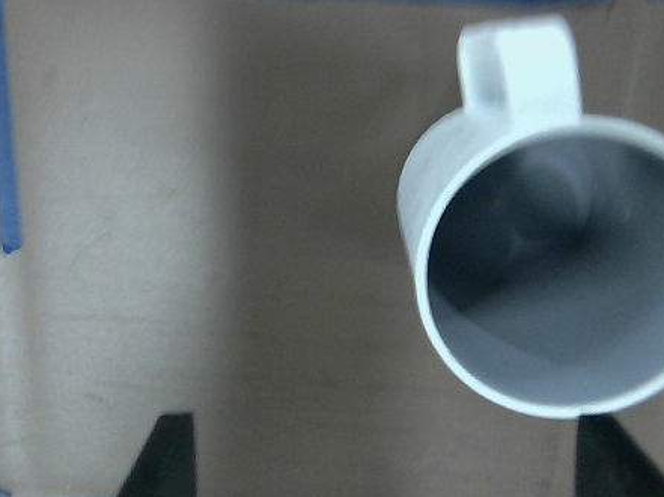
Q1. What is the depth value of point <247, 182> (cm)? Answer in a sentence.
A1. In camera coordinates, point <247, 182> has a depth of 25.7 cm.

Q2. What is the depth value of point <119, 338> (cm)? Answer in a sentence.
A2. In camera coordinates, point <119, 338> has a depth of 27.7 cm.

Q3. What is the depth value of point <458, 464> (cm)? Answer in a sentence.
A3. In camera coordinates, point <458, 464> has a depth of 29.1 cm.

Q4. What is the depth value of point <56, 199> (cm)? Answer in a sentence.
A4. In camera coordinates, point <56, 199> has a depth of 26.1 cm.

